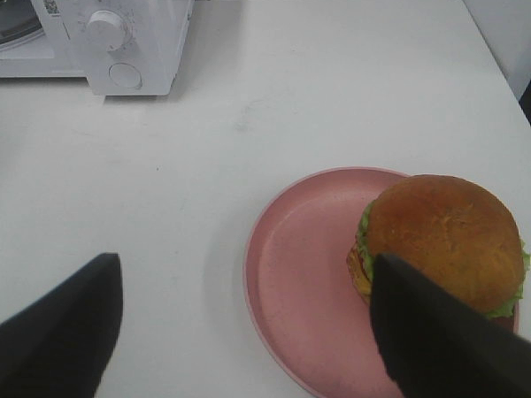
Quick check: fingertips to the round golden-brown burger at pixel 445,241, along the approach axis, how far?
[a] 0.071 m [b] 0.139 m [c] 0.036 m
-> [b] 0.139 m
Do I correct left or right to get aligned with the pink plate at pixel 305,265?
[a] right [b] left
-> [a] right
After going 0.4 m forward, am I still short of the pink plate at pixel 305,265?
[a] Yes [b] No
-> [b] No
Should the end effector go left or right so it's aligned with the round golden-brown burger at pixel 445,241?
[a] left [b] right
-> [b] right
